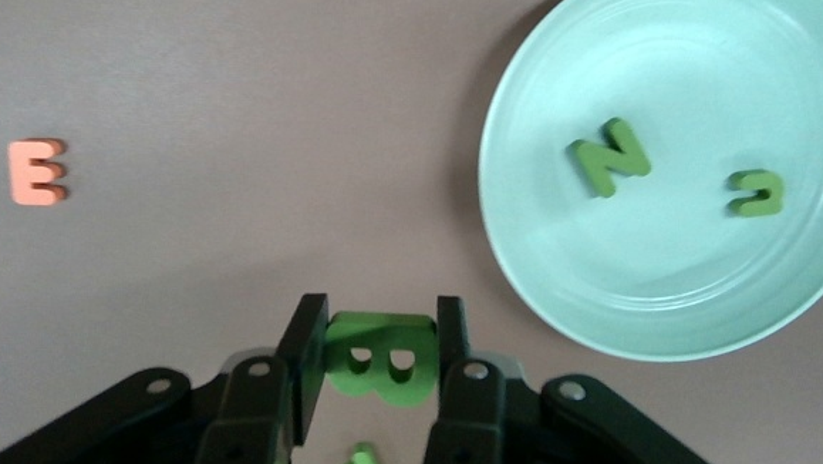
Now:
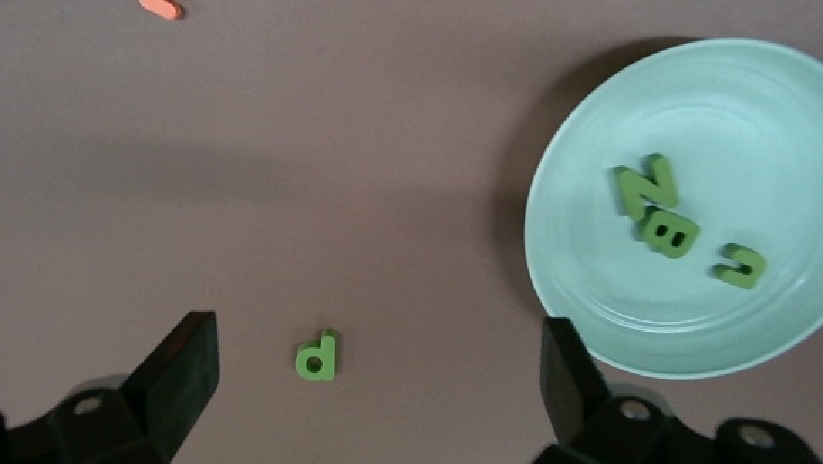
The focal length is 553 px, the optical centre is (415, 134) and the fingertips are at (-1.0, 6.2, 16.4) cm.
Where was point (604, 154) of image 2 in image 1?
[553, 135]
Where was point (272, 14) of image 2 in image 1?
[152, 153]
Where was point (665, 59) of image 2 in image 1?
[563, 15]
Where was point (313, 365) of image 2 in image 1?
out of view
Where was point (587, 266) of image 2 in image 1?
[591, 263]
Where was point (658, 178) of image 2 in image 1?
[622, 144]
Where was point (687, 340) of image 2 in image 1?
[738, 297]
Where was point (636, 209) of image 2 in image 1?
[607, 186]
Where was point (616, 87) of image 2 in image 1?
[527, 65]
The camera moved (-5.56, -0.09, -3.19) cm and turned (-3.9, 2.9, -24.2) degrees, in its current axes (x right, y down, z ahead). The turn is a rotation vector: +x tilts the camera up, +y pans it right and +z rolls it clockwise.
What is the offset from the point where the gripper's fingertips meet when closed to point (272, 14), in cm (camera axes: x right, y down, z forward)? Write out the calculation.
Same point in image 1: (152, 153)
Lens distortion: small
With the camera's turn undone = (152, 153) rotated by (3.9, -2.9, 24.2) degrees = (140, -3)
Shift in x = 140 − 272 = -132 px
Pixels from centre = 140 − 415 = -275 px
Depth = (focal length × move right − pixels from centre × move ahead) ÷ shift = (553 × (-5.56) − (-275) × (-3.19)) ÷ (-132) = (-3074.68 − 877.25) ÷ (-132) = -3951.93 ÷ (-132) = 29.9 cm
Right of the camera = (x − centre x) × depth ÷ focal length = (272 − 415) × 29.9 ÷ 553 = -7.7 cm
Down from the camera = (y − centre y) × depth ÷ focal length = (14 − 134) × 29.9 ÷ 553 = -6.5 cm
Offset = (right, down, depth) − fingertips = (-7.7, -6.5, 29.9) − (-1.0, 6.2, 16.4) = (-6.7, -12.7, 13.5) cm
Is that point where the fingertips would close? no
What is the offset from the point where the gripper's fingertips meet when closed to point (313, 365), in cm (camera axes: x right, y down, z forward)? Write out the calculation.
Same point in image 1: out of view, so can't triangulate
Depth by eye ≈ 34.5 cm
Right of the camera = (x − centre x) × depth ÷ focal length = (313 − 415) × 34.5 ÷ 553 = -6.4 cm
Down from the camera = (y − centre y) × depth ÷ focal length = (365 − 134) × 34.5 ÷ 553 = 14.4 cm
Offset = (right, down, depth) − fingertips = (-6.4, 14.4, 34.5) − (-1.0, 6.2, 16.4) = (-5.4, 8.2, 18.1) cm
Is that point where the fingertips would close? no
